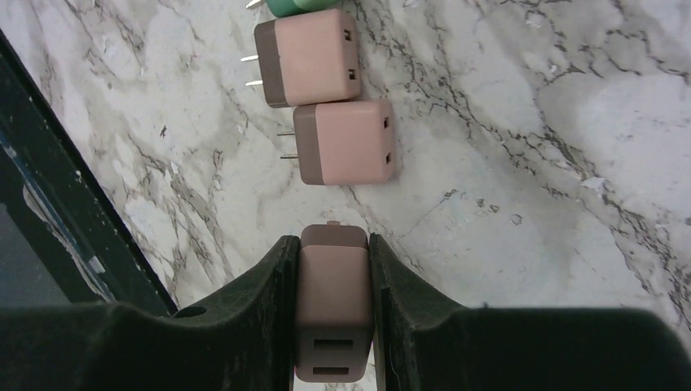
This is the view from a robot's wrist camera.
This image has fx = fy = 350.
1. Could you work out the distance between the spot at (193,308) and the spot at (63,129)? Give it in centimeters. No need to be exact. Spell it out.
Thirty centimetres.
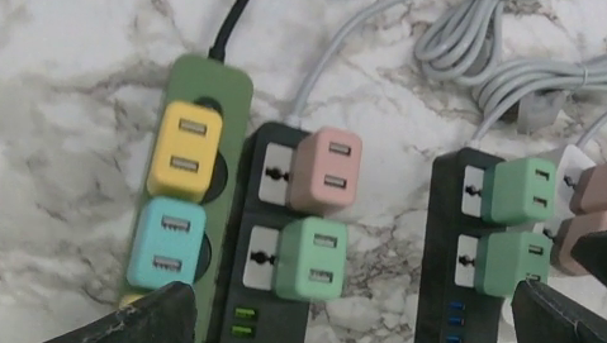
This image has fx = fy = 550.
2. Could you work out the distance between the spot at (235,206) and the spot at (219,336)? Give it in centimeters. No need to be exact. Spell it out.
Seven centimetres.
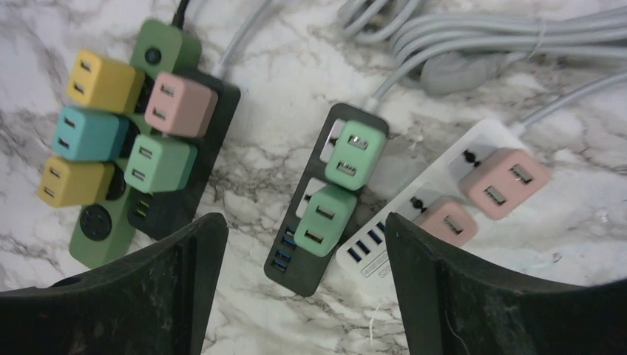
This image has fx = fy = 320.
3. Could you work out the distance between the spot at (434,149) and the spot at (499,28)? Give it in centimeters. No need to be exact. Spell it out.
Nine centimetres.
